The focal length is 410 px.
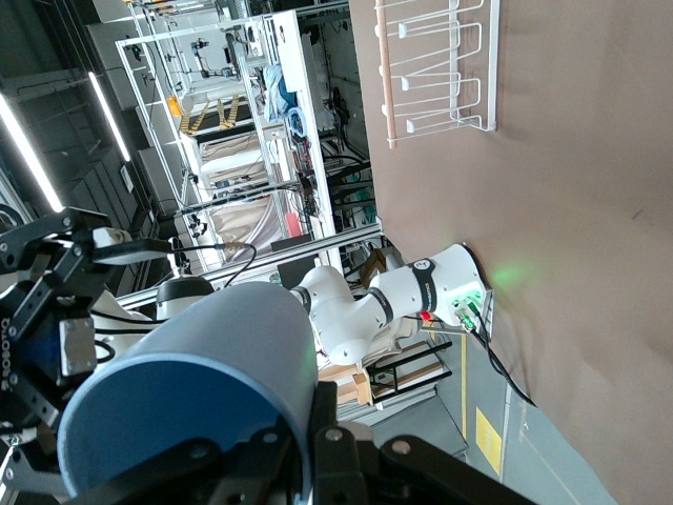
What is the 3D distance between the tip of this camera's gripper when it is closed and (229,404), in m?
0.047

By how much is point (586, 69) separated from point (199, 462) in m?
0.623

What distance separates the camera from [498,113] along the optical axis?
722 mm

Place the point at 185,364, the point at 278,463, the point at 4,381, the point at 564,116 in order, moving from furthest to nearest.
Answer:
the point at 564,116 > the point at 4,381 > the point at 185,364 > the point at 278,463

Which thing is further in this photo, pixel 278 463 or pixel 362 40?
pixel 362 40

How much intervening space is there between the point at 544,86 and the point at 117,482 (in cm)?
68.9

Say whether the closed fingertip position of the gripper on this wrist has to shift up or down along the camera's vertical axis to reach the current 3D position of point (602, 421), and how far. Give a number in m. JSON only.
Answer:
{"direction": "down", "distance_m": 0.222}

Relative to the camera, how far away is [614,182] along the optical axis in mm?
529

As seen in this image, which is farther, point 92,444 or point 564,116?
point 564,116

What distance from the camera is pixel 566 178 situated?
1.996 feet

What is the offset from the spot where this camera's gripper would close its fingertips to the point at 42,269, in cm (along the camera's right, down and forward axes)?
(-22.6, -4.7, 15.7)

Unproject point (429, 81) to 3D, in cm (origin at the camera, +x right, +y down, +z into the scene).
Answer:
(19.9, -38.0, 89.3)

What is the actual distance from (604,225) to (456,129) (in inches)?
15.92

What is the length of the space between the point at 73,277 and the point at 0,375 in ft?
0.265

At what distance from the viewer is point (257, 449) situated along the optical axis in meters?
0.111

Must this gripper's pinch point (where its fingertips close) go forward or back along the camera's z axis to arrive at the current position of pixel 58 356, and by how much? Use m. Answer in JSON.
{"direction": "forward", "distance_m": 0.134}

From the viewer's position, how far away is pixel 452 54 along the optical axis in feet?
2.608

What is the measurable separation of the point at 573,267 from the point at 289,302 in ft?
2.020

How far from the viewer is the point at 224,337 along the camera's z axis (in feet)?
0.407

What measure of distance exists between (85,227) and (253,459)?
0.280 m

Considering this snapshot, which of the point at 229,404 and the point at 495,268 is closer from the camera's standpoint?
the point at 229,404

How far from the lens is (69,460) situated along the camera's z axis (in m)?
0.126

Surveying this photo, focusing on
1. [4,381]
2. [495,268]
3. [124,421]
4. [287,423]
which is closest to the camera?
[287,423]

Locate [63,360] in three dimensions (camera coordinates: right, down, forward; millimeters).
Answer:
(-203, 78, 297)

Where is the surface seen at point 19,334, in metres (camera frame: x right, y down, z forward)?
(-0.233, 0.058, 0.293)

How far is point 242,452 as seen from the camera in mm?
112

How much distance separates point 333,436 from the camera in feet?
0.381
